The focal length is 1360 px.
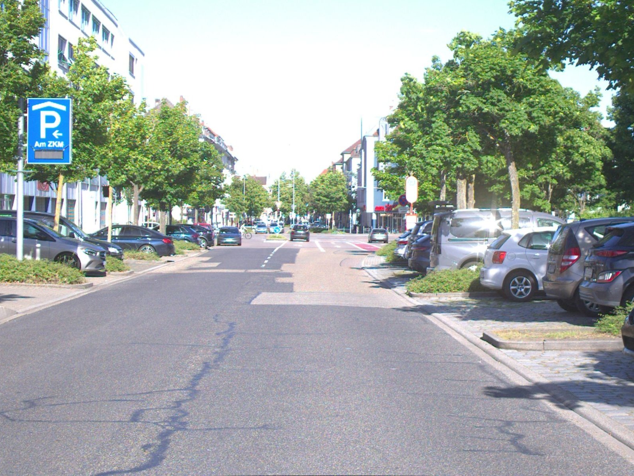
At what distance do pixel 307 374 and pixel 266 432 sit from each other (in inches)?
152

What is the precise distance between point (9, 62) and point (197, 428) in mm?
23165

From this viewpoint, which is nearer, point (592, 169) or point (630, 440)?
point (630, 440)

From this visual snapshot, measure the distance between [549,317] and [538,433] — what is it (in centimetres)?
1213

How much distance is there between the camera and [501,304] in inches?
1028

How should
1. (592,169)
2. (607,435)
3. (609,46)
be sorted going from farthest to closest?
(592,169)
(609,46)
(607,435)

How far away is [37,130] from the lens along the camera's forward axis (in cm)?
3247

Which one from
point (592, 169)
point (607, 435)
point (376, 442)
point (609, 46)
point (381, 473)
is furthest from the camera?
point (592, 169)

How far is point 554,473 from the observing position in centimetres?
844

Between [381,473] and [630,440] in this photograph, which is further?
[630,440]

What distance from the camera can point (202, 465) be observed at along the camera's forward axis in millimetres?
8531

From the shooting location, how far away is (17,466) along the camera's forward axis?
8.25 m

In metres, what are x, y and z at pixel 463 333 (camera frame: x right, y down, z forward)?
(2.11, 1.37, 19.53)

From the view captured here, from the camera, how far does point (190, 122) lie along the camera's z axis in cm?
6303

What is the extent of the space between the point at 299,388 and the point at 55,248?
1002 inches

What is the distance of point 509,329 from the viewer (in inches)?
775

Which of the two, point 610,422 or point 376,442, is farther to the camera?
point 610,422

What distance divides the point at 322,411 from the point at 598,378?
12.8ft

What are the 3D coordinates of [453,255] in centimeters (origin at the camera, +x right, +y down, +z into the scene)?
(309, 39, 3065)

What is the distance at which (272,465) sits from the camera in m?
8.53

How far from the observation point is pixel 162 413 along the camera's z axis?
35.1ft

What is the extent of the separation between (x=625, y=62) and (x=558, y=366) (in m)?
5.12

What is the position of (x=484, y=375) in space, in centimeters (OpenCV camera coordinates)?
(174, 142, 1415)
